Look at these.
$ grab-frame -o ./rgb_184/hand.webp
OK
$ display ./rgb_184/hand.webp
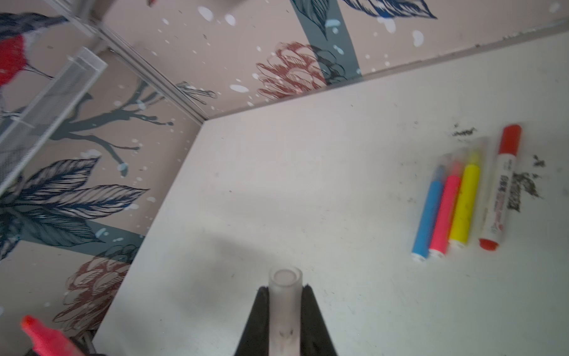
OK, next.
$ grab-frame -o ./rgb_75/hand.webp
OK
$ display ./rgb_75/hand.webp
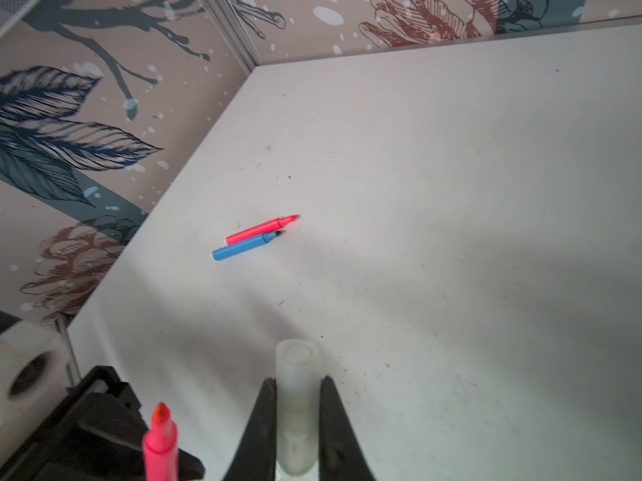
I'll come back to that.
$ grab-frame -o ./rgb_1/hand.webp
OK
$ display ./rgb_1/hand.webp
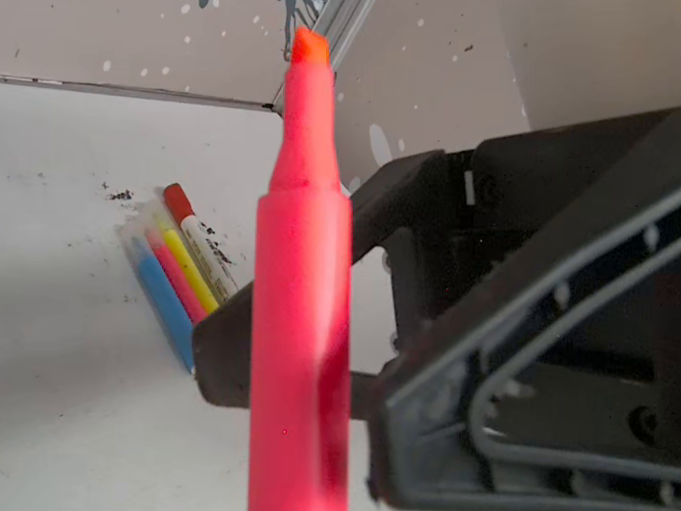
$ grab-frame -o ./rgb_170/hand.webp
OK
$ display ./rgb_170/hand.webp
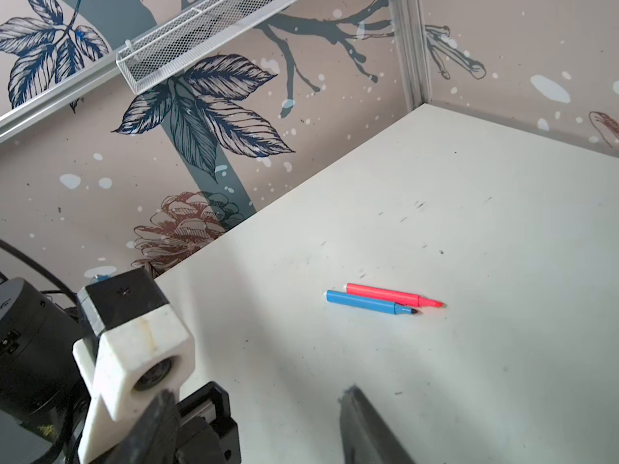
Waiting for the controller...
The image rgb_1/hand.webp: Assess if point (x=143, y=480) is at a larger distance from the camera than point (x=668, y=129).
yes
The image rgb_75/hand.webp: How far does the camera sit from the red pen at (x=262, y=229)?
Around 38.3 cm.
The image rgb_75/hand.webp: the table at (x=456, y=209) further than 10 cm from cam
yes
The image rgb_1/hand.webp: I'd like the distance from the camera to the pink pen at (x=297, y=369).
Roughly 8.8 cm from the viewpoint.
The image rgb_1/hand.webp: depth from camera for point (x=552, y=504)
8.7 cm, roughly.
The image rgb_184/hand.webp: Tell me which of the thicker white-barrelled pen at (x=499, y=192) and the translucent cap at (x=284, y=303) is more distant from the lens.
Farther: the thicker white-barrelled pen
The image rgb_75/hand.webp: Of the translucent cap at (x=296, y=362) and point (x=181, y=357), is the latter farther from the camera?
yes
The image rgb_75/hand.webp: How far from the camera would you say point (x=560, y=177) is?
Looks like 26.7 cm.
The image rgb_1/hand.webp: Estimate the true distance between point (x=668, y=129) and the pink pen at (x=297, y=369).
Around 7.0 cm, point to point.
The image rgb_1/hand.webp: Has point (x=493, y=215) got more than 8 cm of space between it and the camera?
yes
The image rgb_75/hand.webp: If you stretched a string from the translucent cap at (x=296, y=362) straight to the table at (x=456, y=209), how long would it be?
~26.3 cm
